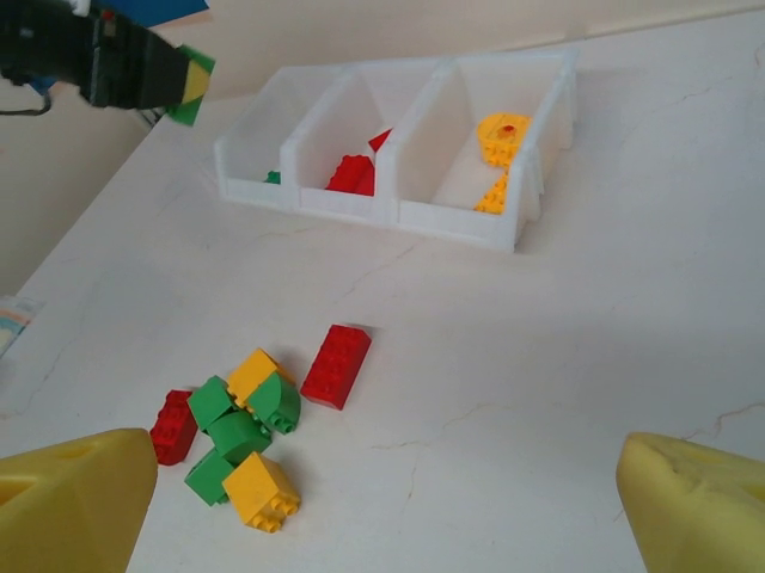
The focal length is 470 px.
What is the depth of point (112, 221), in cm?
69.1
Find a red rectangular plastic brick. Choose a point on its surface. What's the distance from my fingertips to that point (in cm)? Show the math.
Where the fingertips would meet: pixel (387, 454), depth ~ 9.4 cm
Red rectangular plastic brick: pixel (328, 384), depth ~ 35.7 cm
Forward = object depth - fingertip depth = 35.7 - 9.4 = 26.3 cm
Right of the fingertips ~ -4.1 cm
Down from the fingertips ~ 4.1 cm
Straight-line distance = sqrt(forward**2 + right**2 + down**2) = sqrt(26.3**2 + (-4.1)**2 + 4.1**2) = 26.9 cm
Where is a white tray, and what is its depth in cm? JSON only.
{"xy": [317, 114], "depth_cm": 48.7}
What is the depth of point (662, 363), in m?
0.299
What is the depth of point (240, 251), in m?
0.530
